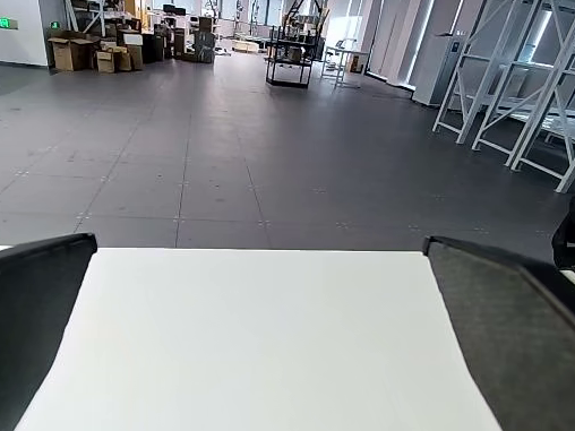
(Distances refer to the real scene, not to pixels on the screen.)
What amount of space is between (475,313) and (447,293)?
12mm

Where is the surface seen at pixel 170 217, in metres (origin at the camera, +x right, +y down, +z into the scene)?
(-0.527, 0.010, 1.511)

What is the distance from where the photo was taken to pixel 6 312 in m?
0.06

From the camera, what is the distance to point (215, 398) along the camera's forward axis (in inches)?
11.27

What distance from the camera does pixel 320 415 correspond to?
0.29 m

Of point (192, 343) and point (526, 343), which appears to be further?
point (192, 343)

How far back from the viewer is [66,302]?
8.5 cm

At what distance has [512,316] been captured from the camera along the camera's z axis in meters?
0.07

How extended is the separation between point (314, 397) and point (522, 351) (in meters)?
0.27

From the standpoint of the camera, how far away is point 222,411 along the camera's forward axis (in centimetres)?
27.8

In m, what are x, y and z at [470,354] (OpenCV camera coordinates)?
(0.042, 0.033, 0.083)

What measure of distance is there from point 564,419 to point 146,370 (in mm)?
308

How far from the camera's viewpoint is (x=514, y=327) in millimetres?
70

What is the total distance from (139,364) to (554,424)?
0.31 m

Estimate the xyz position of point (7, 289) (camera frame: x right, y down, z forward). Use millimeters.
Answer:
(-54, 14, 63)

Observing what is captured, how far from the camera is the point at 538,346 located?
0.07 meters

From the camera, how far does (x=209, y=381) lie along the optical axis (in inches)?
11.75

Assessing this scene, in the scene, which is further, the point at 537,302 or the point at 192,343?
the point at 192,343
